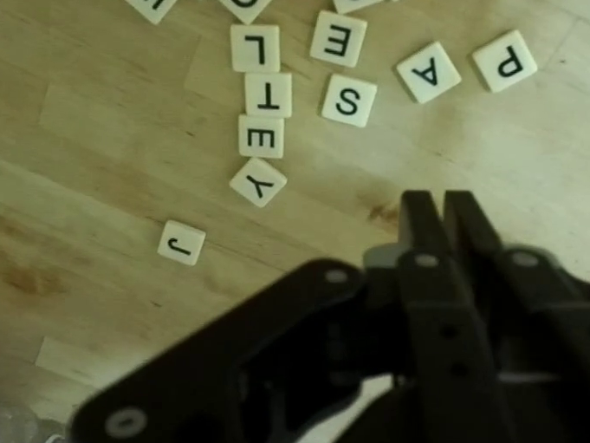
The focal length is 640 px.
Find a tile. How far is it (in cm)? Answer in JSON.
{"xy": [428, 71], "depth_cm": 24.6}
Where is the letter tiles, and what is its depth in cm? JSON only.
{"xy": [337, 38], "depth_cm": 24.2}
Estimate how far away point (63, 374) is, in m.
0.345
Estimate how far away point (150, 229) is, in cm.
29.6
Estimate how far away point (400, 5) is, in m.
0.238
